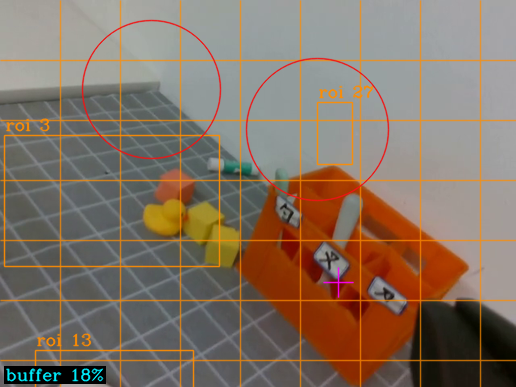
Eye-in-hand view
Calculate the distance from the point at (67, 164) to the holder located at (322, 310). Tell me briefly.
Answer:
roughly 15.4 inches
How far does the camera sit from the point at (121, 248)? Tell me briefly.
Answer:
The point at (121, 248) sits about 22.3 inches away.
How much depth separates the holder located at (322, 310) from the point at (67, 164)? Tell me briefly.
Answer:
It's 5.4 inches farther away.
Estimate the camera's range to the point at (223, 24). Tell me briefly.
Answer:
The depth is 30.7 inches.
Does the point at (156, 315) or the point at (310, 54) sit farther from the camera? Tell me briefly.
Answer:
Probably the point at (310, 54).
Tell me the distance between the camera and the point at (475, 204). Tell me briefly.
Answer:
Close to 22.2 inches.
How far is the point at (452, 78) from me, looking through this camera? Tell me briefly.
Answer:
That's 21.7 inches.
